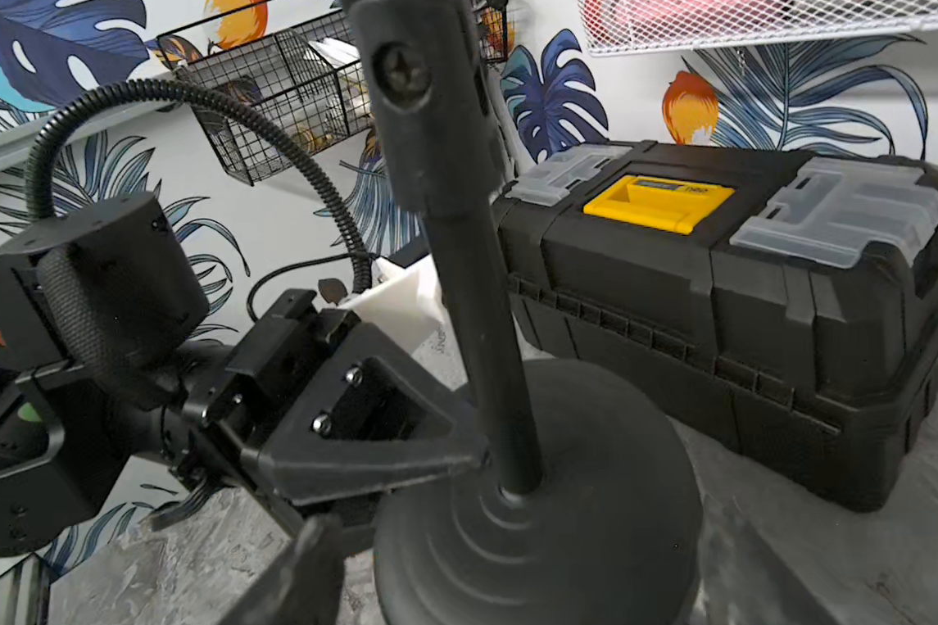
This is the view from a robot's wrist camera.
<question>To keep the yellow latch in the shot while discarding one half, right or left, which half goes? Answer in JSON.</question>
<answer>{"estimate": "left"}</answer>
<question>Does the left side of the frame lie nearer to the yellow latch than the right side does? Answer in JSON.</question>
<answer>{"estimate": "no"}</answer>
